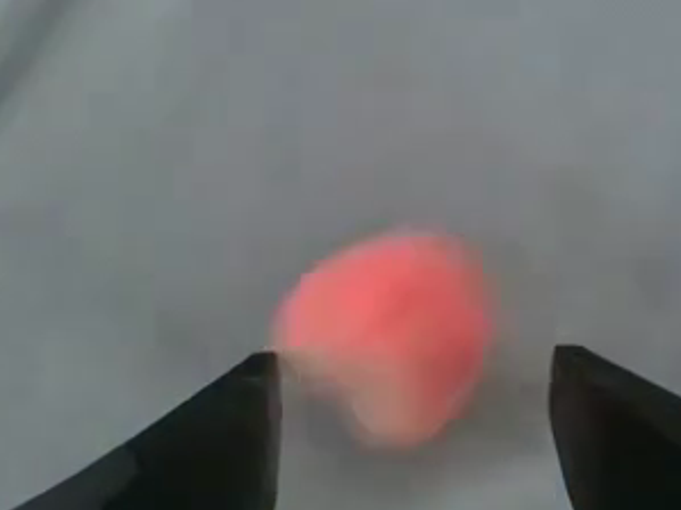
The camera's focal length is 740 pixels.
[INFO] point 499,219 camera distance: 0.13 m
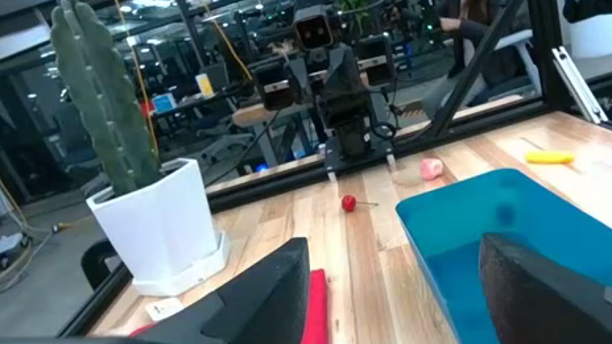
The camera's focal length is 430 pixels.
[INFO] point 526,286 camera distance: 0.08 m
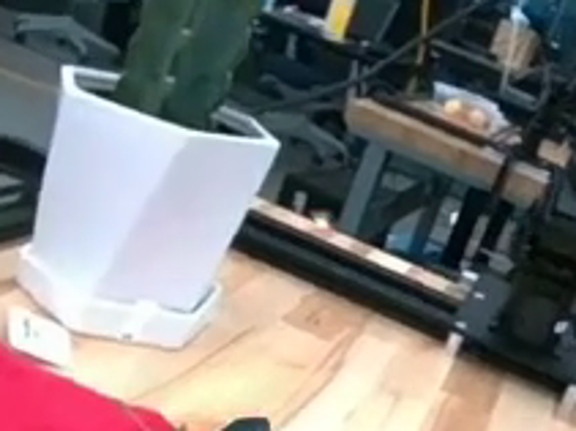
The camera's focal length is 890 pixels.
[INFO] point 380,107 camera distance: 2.12 m
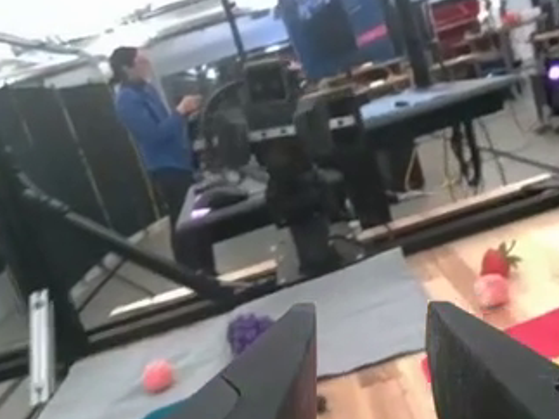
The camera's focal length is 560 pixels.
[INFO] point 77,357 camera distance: 0.77 m
